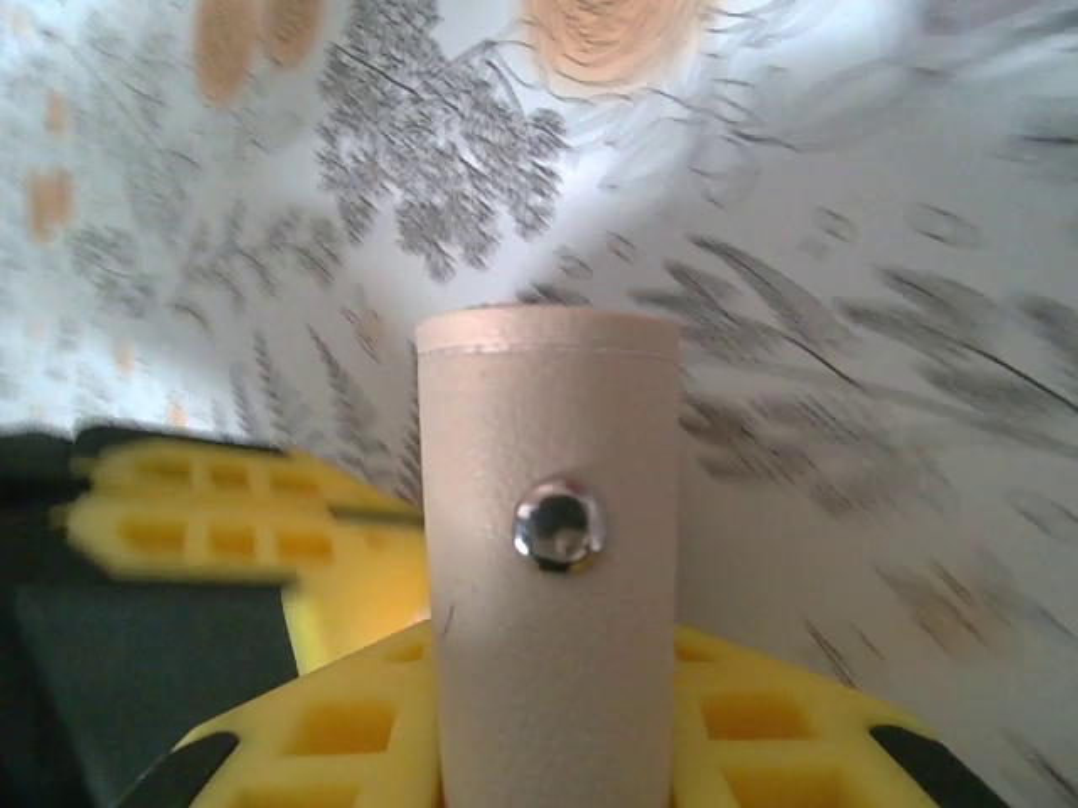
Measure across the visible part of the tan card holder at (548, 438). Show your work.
True span ≈ 2.1 cm
Edges: (428, 556), (676, 556)
Apparent span = 676 − 428 = 248 px
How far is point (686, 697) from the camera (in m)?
0.069
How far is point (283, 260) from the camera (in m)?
0.182
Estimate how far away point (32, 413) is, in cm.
37.7
